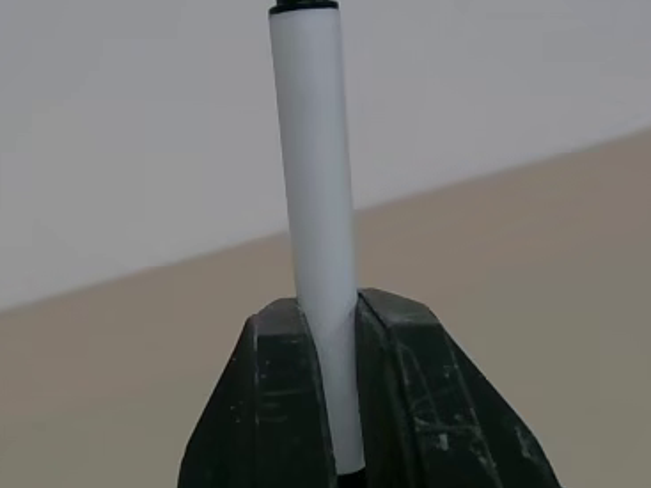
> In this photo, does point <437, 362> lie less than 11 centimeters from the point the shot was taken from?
Yes.
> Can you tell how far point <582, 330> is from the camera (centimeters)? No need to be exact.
40
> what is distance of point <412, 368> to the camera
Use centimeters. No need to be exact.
7
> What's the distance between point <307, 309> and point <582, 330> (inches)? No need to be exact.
13
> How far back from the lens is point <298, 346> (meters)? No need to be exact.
0.08
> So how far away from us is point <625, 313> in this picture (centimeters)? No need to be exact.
41
